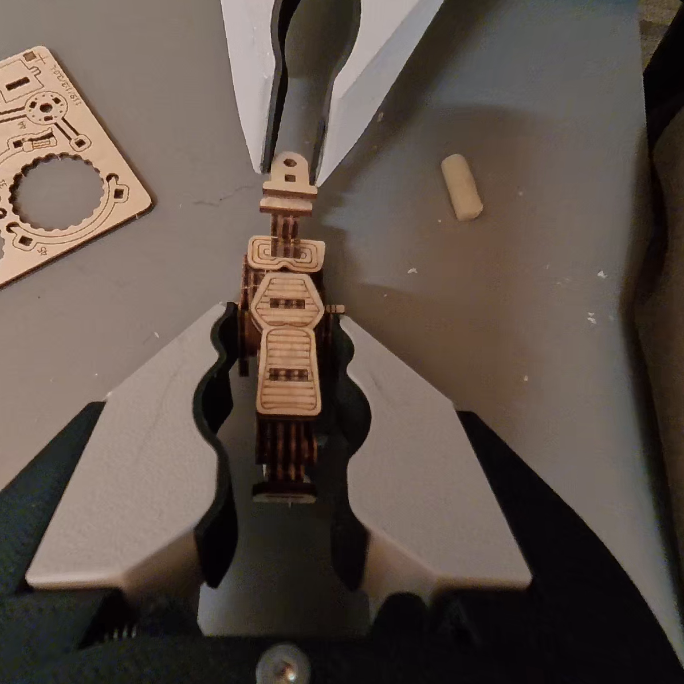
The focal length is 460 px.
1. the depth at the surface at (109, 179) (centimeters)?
That's 16.8 centimeters.
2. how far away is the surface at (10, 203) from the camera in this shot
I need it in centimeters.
Somewhere near 15.8 centimeters.
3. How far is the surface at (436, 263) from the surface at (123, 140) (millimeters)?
Looks like 132 millimeters.
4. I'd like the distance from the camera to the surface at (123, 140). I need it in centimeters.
It's about 17.7 centimeters away.
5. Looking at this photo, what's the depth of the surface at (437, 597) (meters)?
Its depth is about 0.064 meters.
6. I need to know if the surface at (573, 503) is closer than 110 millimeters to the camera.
No
